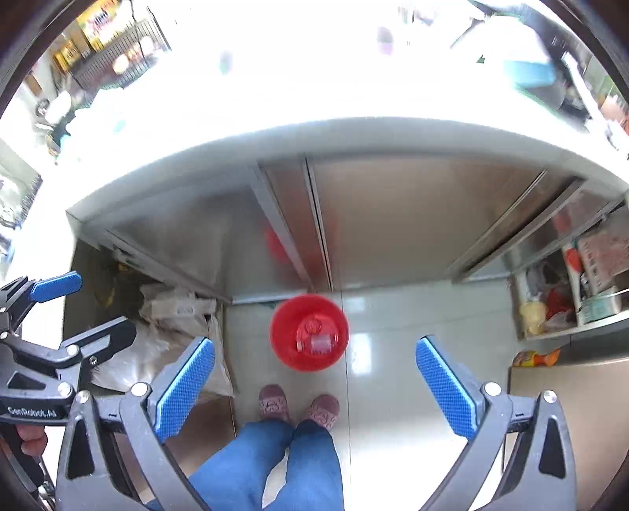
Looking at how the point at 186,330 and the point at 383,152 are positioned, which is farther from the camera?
the point at 186,330

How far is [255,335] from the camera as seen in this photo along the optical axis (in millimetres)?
862

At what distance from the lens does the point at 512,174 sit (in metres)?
0.248

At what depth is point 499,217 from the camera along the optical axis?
0.379 metres

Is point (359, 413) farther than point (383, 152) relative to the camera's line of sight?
Yes

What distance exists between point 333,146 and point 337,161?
0.156 feet

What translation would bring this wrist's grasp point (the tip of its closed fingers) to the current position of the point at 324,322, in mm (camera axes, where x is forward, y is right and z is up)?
(685, 28, -152)

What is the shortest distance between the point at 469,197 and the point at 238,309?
84.8cm

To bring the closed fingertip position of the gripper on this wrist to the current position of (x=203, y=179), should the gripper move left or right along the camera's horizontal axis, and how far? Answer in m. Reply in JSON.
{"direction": "left", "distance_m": 0.121}

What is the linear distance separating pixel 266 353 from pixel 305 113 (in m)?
0.821

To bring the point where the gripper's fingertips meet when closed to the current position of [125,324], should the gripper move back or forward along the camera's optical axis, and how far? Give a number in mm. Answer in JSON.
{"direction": "back", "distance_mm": 37}

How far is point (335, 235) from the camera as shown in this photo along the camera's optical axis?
434mm

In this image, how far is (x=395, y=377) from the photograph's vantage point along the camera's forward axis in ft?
2.502

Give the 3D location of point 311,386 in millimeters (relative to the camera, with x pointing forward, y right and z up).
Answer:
(783, -15, -425)

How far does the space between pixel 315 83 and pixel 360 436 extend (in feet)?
3.134

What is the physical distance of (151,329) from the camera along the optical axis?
0.541m

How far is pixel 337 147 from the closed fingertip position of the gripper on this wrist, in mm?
162

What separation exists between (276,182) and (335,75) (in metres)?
0.145

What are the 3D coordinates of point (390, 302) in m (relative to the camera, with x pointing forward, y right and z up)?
(0.853, 0.275, -0.130)

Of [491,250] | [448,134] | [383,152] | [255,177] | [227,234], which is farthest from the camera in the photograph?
[491,250]

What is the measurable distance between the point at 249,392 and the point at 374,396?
1.512 ft

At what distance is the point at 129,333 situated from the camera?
0.095 metres

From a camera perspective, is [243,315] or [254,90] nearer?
[254,90]

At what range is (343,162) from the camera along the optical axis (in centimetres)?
24.9

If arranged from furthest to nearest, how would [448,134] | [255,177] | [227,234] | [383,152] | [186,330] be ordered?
[186,330], [227,234], [255,177], [383,152], [448,134]

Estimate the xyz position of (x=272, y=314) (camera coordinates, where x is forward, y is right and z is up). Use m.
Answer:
(0.884, -0.165, -0.177)

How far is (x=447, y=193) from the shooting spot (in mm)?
307
